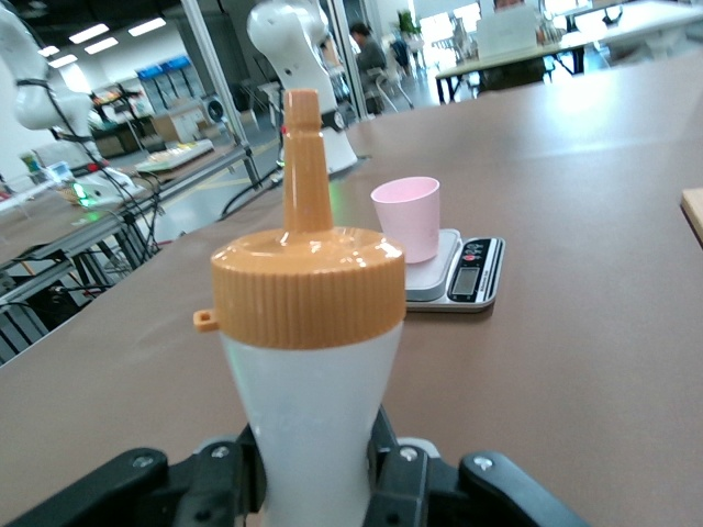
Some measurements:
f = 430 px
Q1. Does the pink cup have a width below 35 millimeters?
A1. No

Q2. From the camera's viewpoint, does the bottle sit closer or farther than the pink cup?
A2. closer

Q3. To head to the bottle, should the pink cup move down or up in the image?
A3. down

